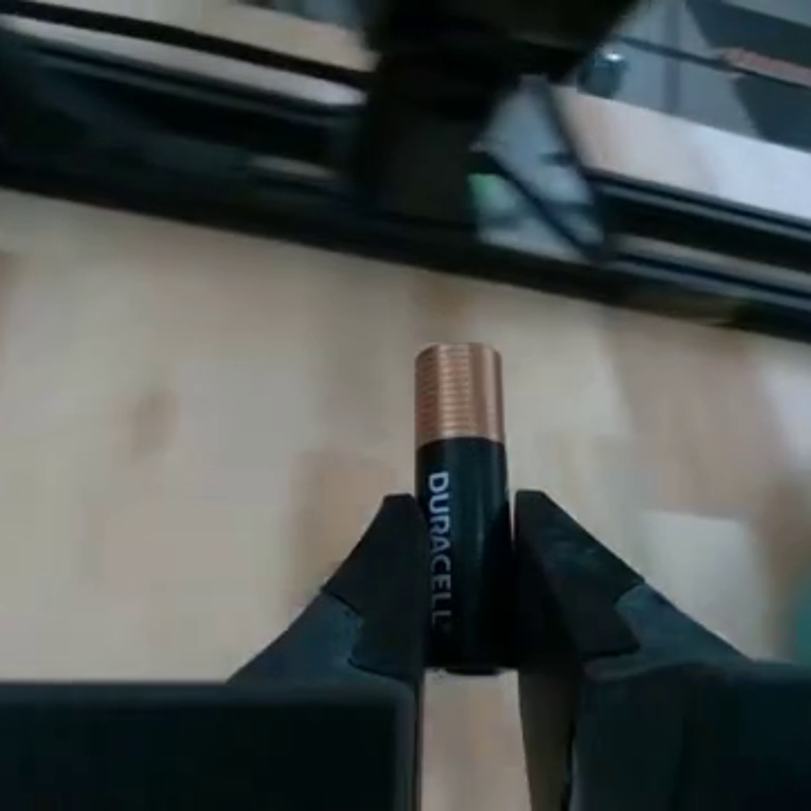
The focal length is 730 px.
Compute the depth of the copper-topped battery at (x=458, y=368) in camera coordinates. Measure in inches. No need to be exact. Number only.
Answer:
4
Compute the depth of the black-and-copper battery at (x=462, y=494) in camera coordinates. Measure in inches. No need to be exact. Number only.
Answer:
4
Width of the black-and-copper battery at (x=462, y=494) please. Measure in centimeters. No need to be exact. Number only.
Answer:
1
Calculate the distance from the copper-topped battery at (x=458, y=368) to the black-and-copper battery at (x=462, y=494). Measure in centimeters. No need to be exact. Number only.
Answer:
2
